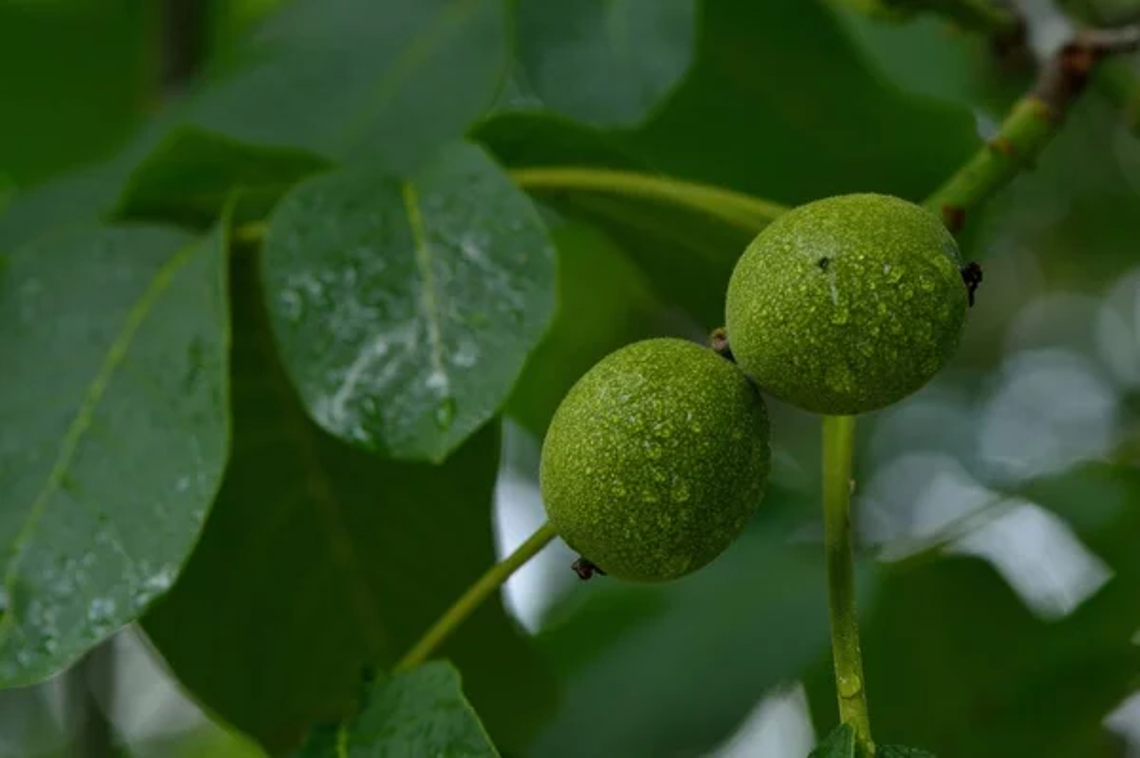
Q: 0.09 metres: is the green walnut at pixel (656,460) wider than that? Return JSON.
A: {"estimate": false}
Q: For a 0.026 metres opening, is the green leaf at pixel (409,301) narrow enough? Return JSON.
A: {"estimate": false}
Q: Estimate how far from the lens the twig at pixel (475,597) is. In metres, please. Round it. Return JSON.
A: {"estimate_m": 0.45}
